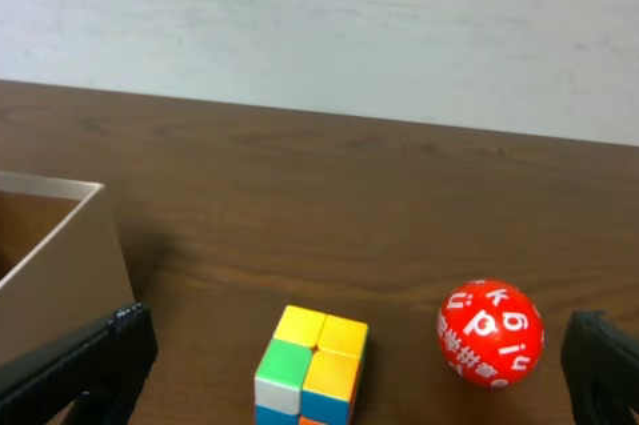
Q1. How far are the fingers' ends from the colour cube?
A1. 5.3 inches.

Q2. Tell me whether the jaws would still fall short of the red lettered ball once pushed 2 inches along their axis. Return a boolean.
A2. True

Q3. From the wrist camera, does the red lettered ball show up left or right of the gripper?
A3. Right.

